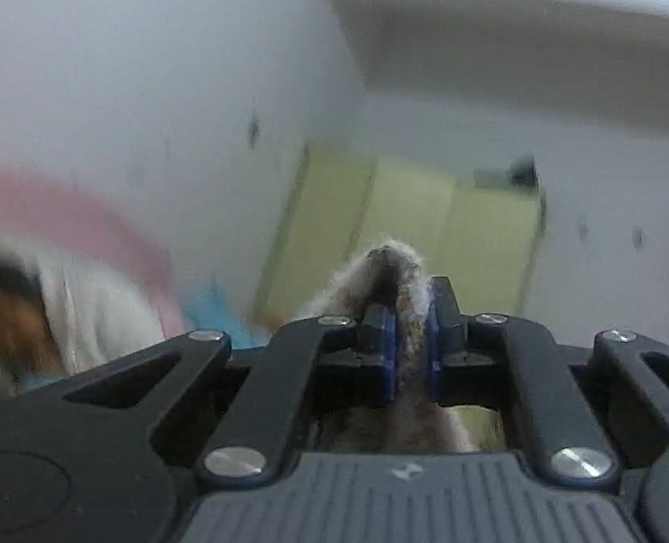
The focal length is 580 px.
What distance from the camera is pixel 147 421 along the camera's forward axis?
7.1cm

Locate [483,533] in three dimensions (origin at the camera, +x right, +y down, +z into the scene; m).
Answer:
(0.014, 0.026, 0.053)

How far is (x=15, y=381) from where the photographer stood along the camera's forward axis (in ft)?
3.113

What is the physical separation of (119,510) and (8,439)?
0.066 ft

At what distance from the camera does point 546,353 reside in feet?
0.289

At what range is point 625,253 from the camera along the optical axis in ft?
7.674

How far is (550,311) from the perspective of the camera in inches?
95.35

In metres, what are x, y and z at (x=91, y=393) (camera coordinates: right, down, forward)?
(-0.036, 0.019, 0.080)

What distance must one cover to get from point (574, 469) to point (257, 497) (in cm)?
3.4

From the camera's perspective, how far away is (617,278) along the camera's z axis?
233.3cm

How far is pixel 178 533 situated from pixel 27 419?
0.029 meters

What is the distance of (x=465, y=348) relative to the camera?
0.105 metres

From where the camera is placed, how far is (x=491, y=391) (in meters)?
0.098

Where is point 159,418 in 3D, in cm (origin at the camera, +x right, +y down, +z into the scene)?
(-2.3, 1.9, 7.2)

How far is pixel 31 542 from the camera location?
4.9 cm

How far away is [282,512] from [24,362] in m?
1.080

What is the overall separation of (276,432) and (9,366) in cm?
107.1

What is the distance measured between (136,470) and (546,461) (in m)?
0.045
